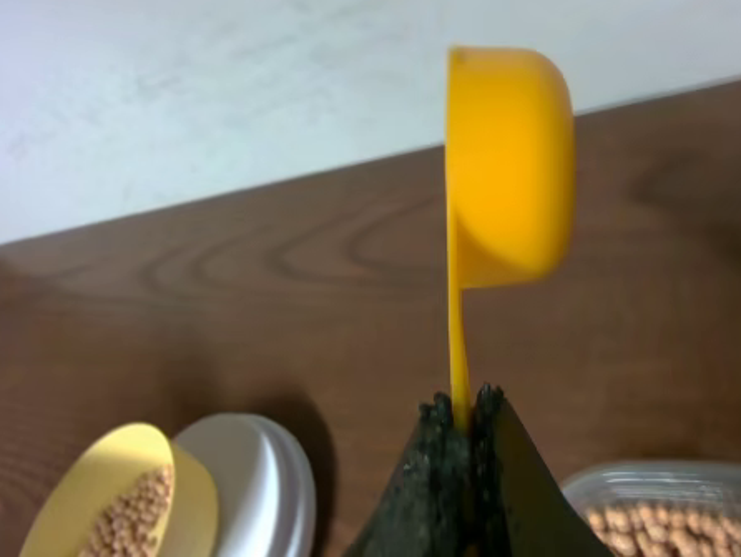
Is my end effector aligned on the bright yellow scoop @ [510, 127] inside 3cm?
Options: Yes | No
No
To get my fingers lined up with the small pale yellow bowl @ [133, 449], which way and how far do I move sideways?
Options: left: 19.8cm | right: 19.8cm
left: 19.8cm
Suppose you drive the end effector forward by 13cm. Would you still come up short of the small pale yellow bowl @ [133, 449]?
Options: No | Yes
Yes
tcp to the bright yellow scoop @ [510, 127] along the approach axis, how far
Options: 4.7cm | 8.8cm
4.7cm
